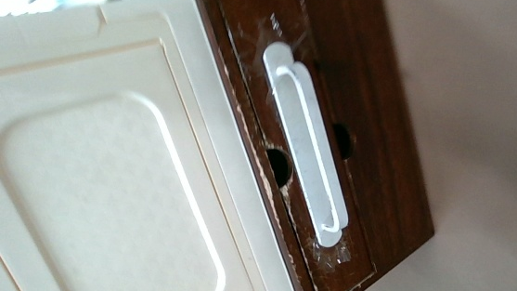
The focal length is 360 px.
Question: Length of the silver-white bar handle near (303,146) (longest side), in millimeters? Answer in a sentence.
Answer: End to end, the silver-white bar handle near (303,146) spans about 208 mm.

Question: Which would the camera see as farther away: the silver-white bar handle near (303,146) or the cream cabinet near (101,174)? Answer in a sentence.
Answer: Comparing the silver-white bar handle near (303,146) with the cream cabinet near (101,174), the object at greater depth is the silver-white bar handle.

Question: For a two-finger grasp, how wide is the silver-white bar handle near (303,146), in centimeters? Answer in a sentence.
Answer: The physical width of the silver-white bar handle near (303,146) comes out to 3.8 cm.

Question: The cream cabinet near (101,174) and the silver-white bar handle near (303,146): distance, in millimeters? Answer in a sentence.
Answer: The cream cabinet near (101,174) and the silver-white bar handle near (303,146) sit about 175 mm from each other.

